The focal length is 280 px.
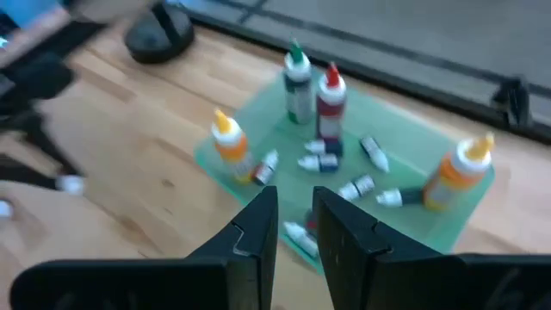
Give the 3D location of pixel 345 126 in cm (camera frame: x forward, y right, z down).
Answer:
(38.6, 10.0, -3.8)

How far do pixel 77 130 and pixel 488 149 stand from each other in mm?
528

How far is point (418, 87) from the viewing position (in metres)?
0.39

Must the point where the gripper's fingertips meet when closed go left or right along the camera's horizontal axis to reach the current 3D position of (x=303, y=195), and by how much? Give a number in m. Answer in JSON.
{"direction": "right", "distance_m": 0.026}

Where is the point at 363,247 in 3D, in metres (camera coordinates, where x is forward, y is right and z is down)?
(0.066, 0.021, 0.022)

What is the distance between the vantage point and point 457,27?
67.36 inches

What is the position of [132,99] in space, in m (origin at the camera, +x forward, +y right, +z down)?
(0.459, -0.233, -0.090)

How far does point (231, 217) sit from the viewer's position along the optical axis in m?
0.34

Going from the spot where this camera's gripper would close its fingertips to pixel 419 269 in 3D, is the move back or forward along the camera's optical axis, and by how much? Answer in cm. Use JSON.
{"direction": "back", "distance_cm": 6.4}

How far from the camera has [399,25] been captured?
1783 mm

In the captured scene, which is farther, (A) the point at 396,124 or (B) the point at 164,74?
(B) the point at 164,74

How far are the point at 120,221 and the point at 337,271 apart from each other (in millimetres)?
341

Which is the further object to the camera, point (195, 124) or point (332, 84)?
point (195, 124)

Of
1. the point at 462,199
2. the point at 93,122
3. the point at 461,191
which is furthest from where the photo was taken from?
the point at 93,122

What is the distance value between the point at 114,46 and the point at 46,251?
385mm

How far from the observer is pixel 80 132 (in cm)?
43.4

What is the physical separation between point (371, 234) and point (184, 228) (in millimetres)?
304

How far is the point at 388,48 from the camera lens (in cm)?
168.6

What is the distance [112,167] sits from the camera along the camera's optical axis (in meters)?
0.39

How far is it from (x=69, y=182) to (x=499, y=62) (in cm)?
199.9

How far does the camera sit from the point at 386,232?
0.07 m

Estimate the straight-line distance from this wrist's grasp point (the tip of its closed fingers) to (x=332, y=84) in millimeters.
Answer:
210

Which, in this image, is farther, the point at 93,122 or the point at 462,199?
the point at 93,122

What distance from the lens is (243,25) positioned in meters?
0.51

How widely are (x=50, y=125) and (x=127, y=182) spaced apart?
200 millimetres

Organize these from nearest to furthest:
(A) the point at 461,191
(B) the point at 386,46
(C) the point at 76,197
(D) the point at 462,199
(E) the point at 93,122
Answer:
(A) the point at 461,191 < (D) the point at 462,199 < (C) the point at 76,197 < (E) the point at 93,122 < (B) the point at 386,46

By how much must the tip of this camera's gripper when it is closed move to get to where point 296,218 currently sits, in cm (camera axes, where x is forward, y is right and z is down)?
(21.7, 1.6, 5.6)
